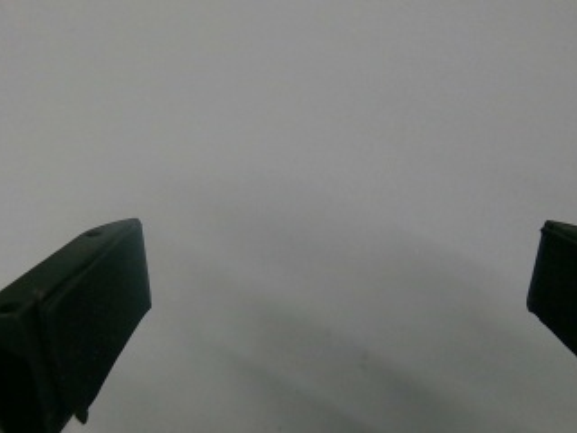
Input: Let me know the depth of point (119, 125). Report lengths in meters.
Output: Depth: 0.188 m.
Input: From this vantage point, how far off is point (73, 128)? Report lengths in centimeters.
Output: Maybe 18.6 cm.
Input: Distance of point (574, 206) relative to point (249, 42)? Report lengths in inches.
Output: About 7.2 in.
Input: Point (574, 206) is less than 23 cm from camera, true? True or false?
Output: true
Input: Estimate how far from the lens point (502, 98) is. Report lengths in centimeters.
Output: Point (502, 98) sits about 19.9 cm away.
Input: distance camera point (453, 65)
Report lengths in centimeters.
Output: 21.3 cm or so.
